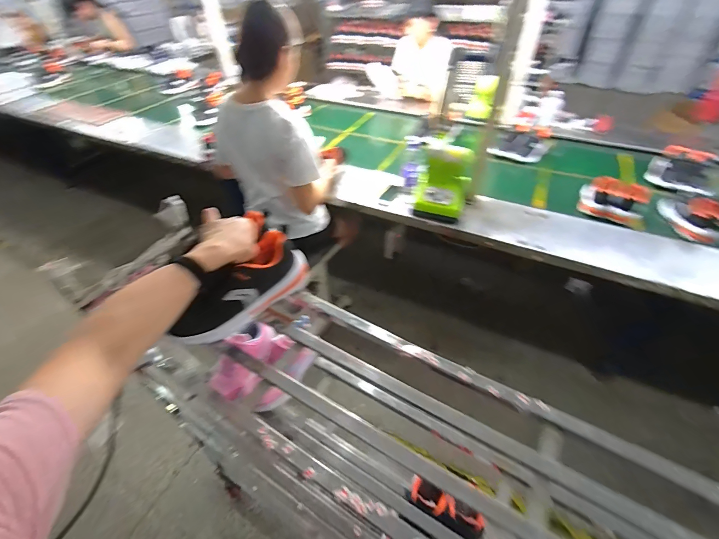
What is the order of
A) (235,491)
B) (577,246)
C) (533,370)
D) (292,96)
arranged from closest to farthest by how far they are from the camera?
(577,246)
(235,491)
(533,370)
(292,96)

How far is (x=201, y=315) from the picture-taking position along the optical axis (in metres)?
0.56

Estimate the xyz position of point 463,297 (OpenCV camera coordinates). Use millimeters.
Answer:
(662, 179, 2176)

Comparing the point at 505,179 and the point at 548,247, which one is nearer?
the point at 548,247

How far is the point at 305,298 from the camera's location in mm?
664

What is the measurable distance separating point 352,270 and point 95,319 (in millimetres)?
2059

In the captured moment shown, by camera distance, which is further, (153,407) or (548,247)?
(153,407)

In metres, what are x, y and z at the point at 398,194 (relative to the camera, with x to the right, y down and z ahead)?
(0.162, -0.314, 1.440)

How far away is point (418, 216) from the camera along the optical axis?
1.37 m

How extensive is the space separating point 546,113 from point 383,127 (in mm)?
962

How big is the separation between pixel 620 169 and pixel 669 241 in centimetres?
69.2

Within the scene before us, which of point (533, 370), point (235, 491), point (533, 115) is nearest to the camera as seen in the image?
point (235, 491)

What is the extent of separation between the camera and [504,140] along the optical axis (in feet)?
5.93

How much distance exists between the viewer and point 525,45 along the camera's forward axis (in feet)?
7.04

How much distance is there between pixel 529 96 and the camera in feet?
6.88

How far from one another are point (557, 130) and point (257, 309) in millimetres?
1994

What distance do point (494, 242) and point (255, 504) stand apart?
137.0 cm

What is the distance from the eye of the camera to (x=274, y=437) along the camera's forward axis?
0.47 m

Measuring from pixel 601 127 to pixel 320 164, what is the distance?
5.171 feet

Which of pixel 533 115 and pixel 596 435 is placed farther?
pixel 533 115

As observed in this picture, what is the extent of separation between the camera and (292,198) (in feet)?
4.19

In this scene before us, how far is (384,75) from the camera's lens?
2.45 m

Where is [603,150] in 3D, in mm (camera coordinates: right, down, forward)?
(1296, -634, 1825)
